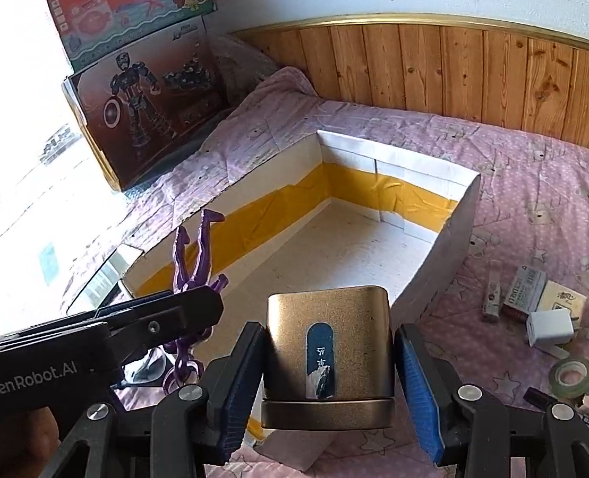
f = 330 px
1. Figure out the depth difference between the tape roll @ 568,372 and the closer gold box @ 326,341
4.2 inches
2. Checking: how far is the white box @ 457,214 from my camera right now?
10.2 inches
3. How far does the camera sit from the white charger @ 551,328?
8.7 inches
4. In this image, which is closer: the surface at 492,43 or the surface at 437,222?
the surface at 437,222
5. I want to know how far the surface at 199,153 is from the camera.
29.4 inches
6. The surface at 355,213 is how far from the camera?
18.0 inches
